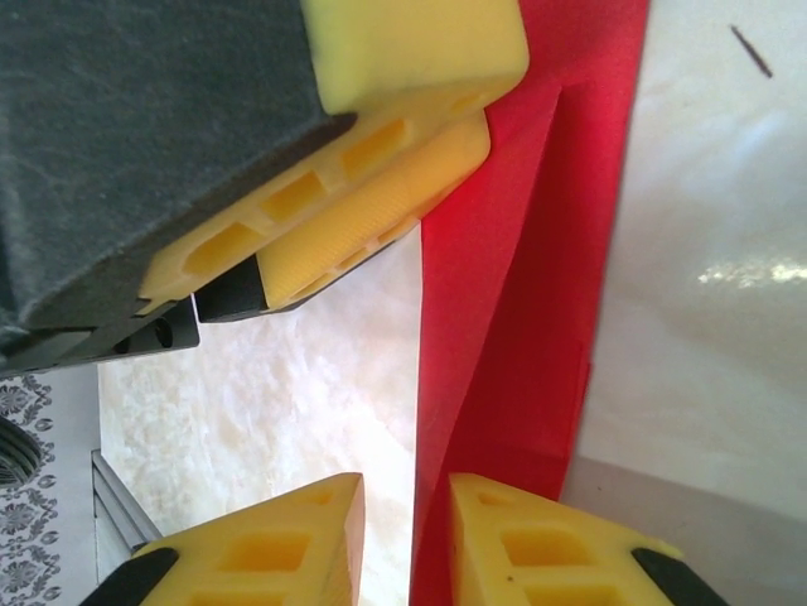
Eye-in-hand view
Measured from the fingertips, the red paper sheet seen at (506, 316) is 1.6 inches away.
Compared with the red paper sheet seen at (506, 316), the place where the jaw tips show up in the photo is lower.
